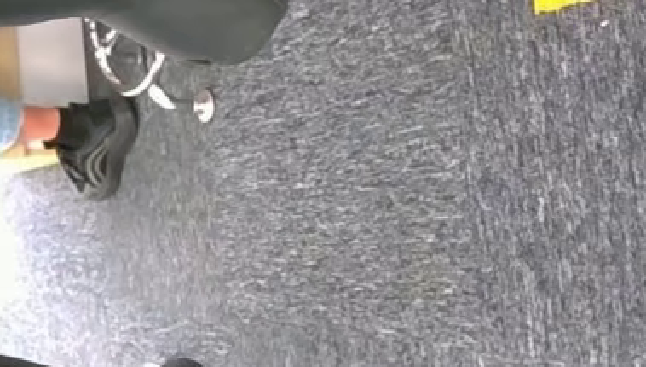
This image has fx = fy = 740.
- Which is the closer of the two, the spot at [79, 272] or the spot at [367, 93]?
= spot at [367, 93]
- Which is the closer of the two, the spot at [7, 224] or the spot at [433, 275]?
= spot at [433, 275]
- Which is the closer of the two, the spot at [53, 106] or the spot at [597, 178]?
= spot at [597, 178]
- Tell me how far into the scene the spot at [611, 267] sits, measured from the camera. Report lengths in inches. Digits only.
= 26.2
